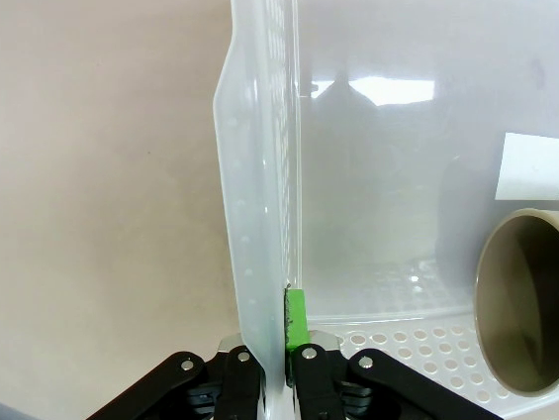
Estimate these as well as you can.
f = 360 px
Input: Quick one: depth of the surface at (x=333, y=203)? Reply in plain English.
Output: The surface at (x=333, y=203) sits 17.1 centimeters from the camera.
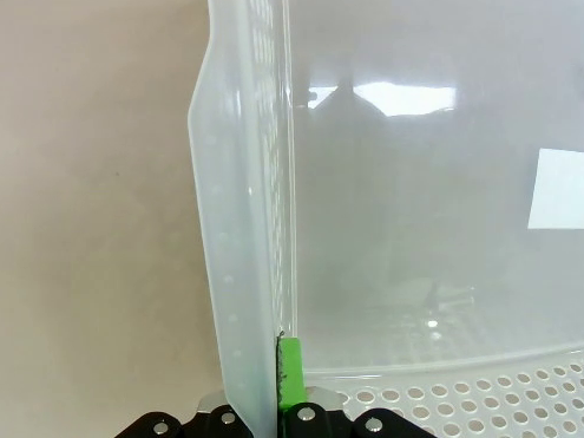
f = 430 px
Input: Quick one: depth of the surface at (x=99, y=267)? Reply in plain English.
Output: The surface at (x=99, y=267) sits 18.5 centimeters from the camera.
